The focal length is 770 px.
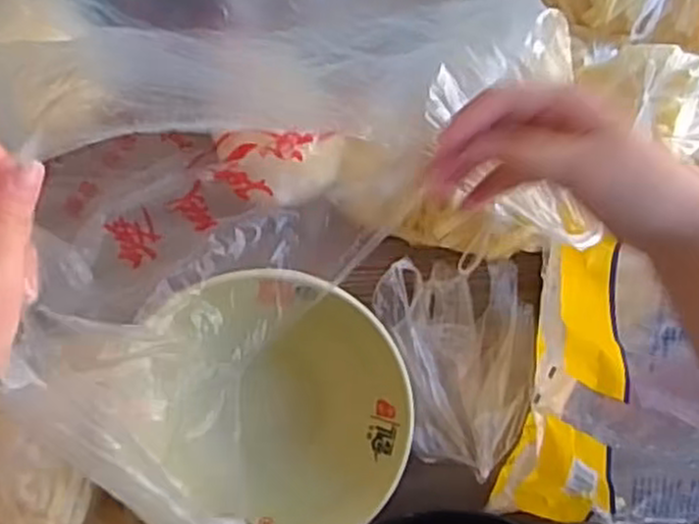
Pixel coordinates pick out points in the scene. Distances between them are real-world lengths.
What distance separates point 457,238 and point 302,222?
0.127m

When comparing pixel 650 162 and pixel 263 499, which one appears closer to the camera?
pixel 650 162

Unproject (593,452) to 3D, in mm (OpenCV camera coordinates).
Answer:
(190, 148, 566)

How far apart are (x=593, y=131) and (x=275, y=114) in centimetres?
29.0

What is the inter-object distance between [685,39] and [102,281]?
19.49 inches

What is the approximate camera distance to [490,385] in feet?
2.058

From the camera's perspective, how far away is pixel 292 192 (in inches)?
24.64

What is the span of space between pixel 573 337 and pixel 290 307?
0.214 m

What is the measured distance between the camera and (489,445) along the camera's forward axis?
61.5 cm

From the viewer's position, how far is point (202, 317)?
1.776ft

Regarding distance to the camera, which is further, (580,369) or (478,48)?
(580,369)

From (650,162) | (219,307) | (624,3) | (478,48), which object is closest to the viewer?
(650,162)

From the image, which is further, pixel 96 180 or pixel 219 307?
pixel 96 180

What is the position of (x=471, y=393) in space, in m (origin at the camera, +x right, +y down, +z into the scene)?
(0.105, 0.111, 0.632)

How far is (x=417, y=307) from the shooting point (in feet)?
2.136

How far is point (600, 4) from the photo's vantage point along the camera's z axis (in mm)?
627

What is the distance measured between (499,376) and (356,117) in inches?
9.42

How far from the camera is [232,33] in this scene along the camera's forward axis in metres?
0.525

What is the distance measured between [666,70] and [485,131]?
0.895ft

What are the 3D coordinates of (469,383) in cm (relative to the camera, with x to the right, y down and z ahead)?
(10.4, 10.4, 63.5)

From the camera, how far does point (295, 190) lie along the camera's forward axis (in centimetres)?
62.6

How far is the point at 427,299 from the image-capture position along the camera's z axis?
25.96 inches

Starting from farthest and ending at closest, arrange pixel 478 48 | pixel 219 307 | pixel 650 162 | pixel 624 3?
1. pixel 624 3
2. pixel 219 307
3. pixel 478 48
4. pixel 650 162
